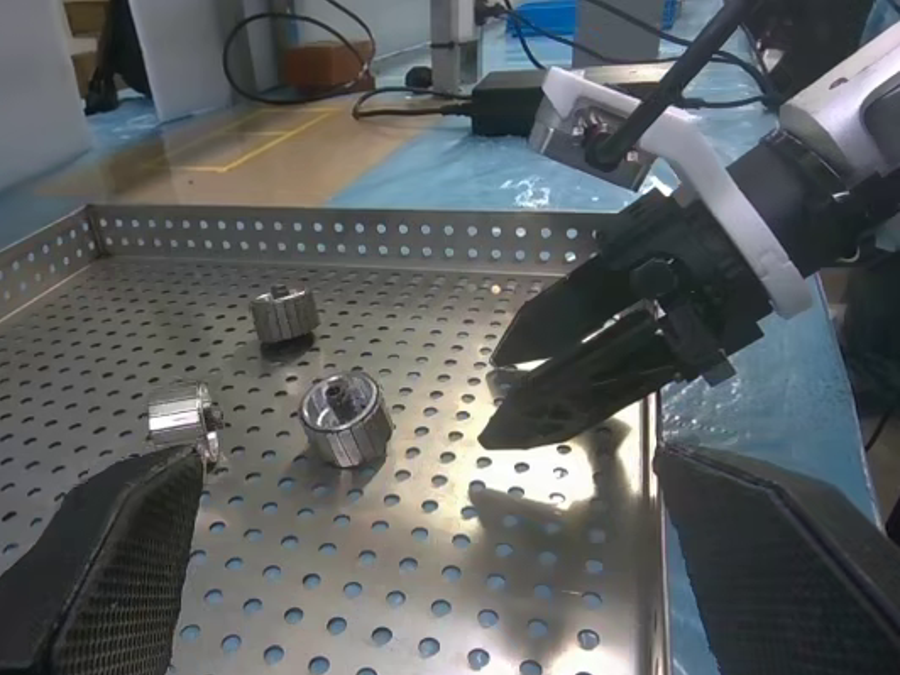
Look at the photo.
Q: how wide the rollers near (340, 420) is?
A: 3.4 cm.
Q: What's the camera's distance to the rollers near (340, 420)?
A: 28.7 cm.
